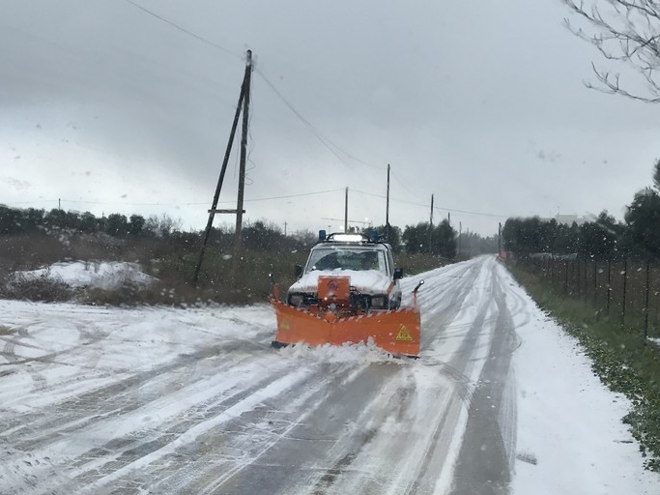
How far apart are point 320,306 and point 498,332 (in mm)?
5625

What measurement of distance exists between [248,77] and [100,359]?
12373mm

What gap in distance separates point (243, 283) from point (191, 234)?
8101 mm

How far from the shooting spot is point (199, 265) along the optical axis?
1906 cm

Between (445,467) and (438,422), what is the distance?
4.40 ft

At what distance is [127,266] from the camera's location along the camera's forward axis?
2005 cm

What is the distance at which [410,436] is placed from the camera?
230 inches

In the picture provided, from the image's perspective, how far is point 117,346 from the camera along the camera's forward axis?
10082mm

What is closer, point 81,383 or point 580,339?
point 81,383

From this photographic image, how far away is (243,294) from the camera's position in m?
18.8

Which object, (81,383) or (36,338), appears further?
(36,338)

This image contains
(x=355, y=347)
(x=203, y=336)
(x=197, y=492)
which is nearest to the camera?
(x=197, y=492)

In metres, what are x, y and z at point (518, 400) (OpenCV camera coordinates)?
(2.33, 1.90, 7.50)

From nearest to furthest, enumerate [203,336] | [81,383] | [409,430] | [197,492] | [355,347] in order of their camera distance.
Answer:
[197,492] → [409,430] → [81,383] → [355,347] → [203,336]

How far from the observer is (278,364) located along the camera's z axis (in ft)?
29.8

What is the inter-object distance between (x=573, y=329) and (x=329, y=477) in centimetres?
1136

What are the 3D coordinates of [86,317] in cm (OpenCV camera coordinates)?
(-553, 159, 1351)

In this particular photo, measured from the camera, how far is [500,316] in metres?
17.9

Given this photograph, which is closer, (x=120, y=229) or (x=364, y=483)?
(x=364, y=483)

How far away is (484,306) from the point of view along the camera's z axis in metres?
20.7

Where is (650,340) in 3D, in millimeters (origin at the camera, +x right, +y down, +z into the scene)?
(6691, 1947, 12692)

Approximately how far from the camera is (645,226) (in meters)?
27.1

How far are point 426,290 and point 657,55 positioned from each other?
75.1 feet
